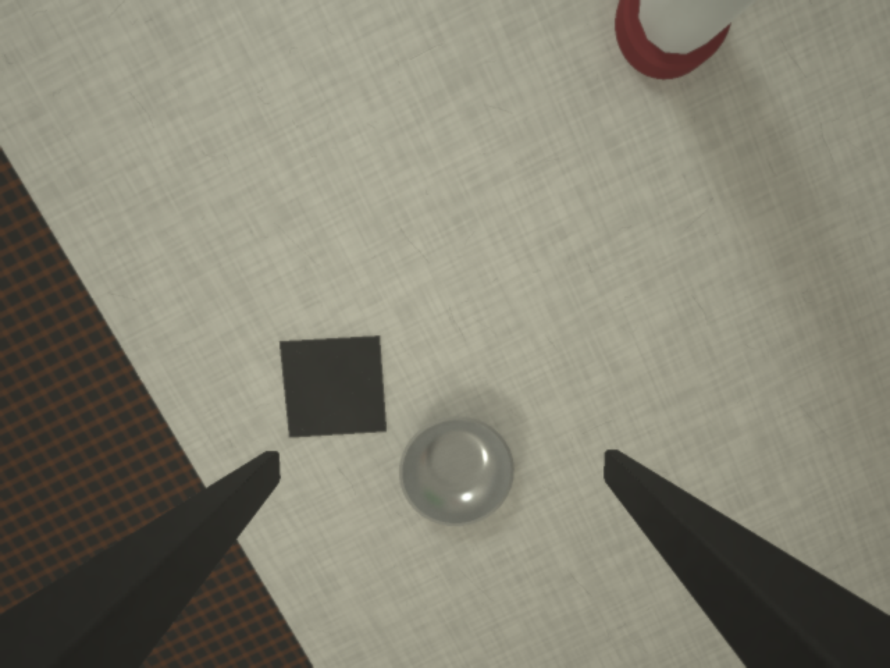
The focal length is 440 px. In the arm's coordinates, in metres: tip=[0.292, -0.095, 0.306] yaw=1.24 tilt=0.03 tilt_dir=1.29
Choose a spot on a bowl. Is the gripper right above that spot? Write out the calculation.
Bowl: pixel (456, 471)
Where the gripper would land: (433, 344)
Offset right in the image ≈ 0.021 m
Offset up in the image ≈ -0.119 m
Image right, in the arm's axes = (cos(yaw), sin(yaw)) = (cos(1.24), sin(1.24)) = (0.325, 0.946)
Image up, in the arm's axes = (-sin(yaw), cos(yaw)) = (-0.946, 0.325)
Move = offset right × image right + offset up × image up = 0.021 × (0.325, 0.946) + (-0.119) × (-0.946, 0.325) = (0.119, -0.019) m
New position = tip + move = (0.292, -0.095) + (0.119, -0.019) = (0.411, -0.114) m
Length of the move = √(0.119² + (-0.019)²) = 0.121 m
Lined up (within 0.02 m)? 0.121 ≥ 0.02, so no
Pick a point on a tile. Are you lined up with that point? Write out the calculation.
Tile: pixel (333, 386)
Where the gripper would land: (433, 344)
Offset right in the image ≈ -0.091 m
Offset up in the image ≈ -0.038 m
Image right, in the arm's axes = (cos(yaw), sin(yaw)) = (cos(1.24), sin(1.24)) = (0.325, 0.946)
Image up, in the arm's axes = (-sin(yaw), cos(yaw)) = (-0.946, 0.325)
Move = offset right × image right + offset up × image up = -0.091 × (0.325, 0.946) + (-0.038) × (-0.946, 0.325) = (0.006, -0.098) m
New position = tip + move = (0.292, -0.095) + (0.006, -0.098) = (0.298, -0.193) m
Length of the move = √(0.006² + (-0.098)²) = 0.098 m
Lined up (within 0.02 m)? 0.098 ≥ 0.02, so no
